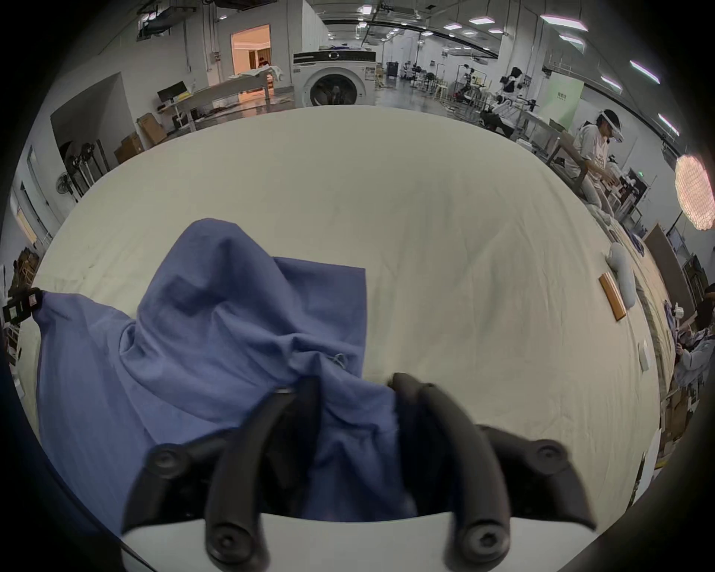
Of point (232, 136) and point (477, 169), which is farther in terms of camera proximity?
point (232, 136)

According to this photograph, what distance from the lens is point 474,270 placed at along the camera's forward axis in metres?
0.159

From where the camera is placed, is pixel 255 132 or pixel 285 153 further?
pixel 255 132

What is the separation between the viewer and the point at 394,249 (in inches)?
6.43

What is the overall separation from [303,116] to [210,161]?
0.254 meters

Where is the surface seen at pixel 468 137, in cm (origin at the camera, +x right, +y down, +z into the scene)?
(25.8, -34.6, 37.0)

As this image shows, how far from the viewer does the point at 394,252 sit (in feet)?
0.532

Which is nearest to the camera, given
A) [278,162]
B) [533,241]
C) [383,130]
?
[533,241]

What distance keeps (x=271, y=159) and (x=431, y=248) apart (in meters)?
0.235

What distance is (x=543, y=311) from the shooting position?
0.150 meters

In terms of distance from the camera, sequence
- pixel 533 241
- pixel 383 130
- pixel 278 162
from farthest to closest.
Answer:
pixel 383 130 → pixel 278 162 → pixel 533 241

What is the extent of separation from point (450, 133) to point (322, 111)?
0.311 meters

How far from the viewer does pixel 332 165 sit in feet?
0.744

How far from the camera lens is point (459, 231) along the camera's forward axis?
0.177 meters

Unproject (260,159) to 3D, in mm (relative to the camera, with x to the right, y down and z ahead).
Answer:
(-136, -177, 239)

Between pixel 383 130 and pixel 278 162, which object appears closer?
pixel 278 162

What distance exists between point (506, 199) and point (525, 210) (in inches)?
1.30

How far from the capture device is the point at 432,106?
339.3 centimetres

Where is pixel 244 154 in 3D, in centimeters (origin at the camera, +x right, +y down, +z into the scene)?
(-17.3, -20.1, 25.3)

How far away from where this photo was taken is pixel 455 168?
248 mm

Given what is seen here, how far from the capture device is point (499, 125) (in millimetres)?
2605

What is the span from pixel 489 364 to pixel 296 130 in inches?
17.18

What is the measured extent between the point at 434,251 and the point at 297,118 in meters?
0.450
